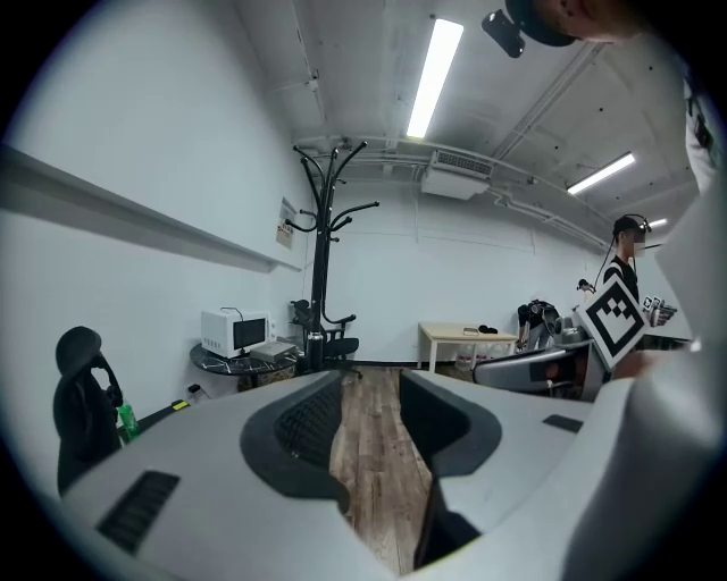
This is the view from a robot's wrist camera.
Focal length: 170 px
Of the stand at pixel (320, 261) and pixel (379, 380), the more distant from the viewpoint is pixel (379, 380).
